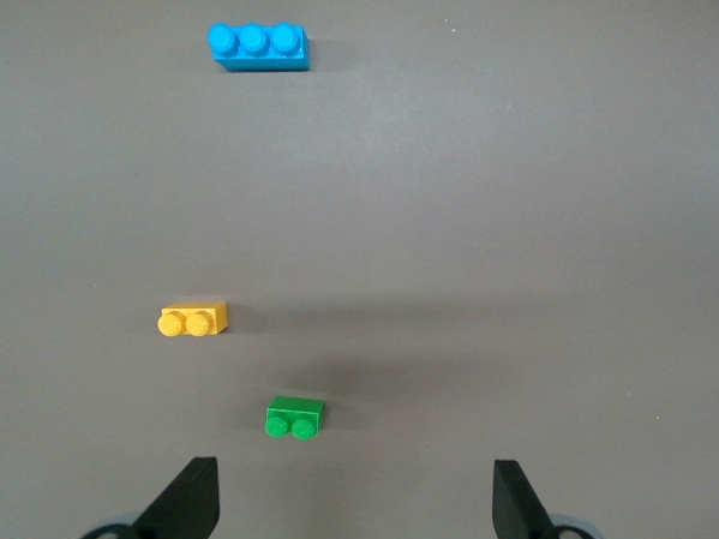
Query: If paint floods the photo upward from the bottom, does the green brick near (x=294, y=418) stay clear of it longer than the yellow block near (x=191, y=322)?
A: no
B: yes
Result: A
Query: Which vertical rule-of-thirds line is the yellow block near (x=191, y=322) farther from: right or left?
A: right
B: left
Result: A
